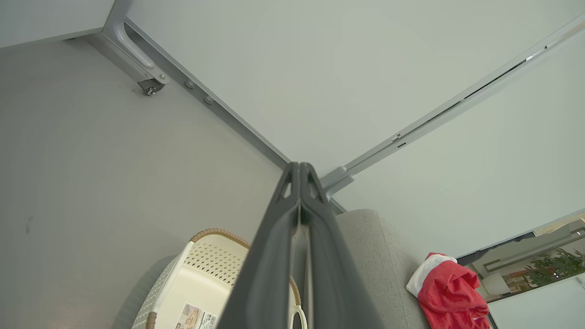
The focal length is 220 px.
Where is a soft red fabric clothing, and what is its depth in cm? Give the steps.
Location: (454, 305)
Edge pixels: (418, 294), (479, 294)
Size in the image = 479 - 418 = 61 px
Actual size: about 12.7 cm
Distance from the camera = focal length * actual size / size in the image = 220 * 12.7 / 61 = 45.8 cm
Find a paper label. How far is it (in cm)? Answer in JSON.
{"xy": [192, 315], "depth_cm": 46.1}
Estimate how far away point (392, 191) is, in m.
1.05
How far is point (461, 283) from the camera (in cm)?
47.2
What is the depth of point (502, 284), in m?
3.55
